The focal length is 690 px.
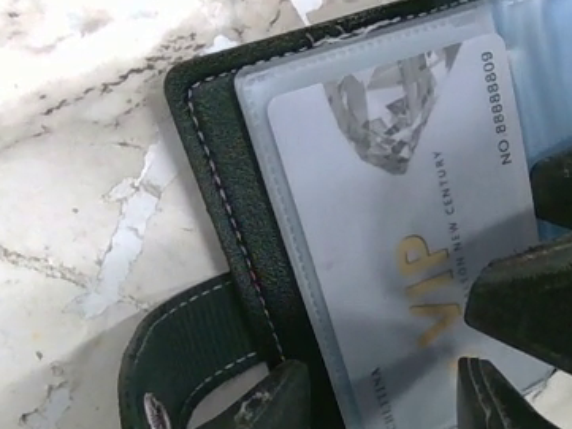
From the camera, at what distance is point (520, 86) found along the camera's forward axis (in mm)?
154

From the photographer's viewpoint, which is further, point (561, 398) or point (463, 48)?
point (561, 398)

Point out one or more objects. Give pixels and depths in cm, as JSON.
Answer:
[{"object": "snap strap", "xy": [176, 374], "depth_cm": 14.0}, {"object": "silver VIP credit card", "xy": [406, 216], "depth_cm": 14.9}]

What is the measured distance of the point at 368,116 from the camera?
5.68 inches

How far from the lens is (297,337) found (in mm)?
146

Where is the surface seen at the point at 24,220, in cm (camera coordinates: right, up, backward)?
(-4.5, -0.2, -13.3)

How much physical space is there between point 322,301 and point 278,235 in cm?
1.7

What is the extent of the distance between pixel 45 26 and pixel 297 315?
70 mm

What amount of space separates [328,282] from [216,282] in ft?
0.076

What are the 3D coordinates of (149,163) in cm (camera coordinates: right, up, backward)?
(-2.5, 0.9, -13.9)

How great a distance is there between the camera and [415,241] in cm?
15.0

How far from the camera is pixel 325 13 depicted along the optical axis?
0.487 feet

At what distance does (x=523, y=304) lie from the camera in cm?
11.9

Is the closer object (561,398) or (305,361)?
(305,361)

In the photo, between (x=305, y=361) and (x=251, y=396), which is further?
(x=305, y=361)

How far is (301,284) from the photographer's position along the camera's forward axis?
145mm

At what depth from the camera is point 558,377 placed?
182 millimetres

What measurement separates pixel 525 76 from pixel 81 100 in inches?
3.68
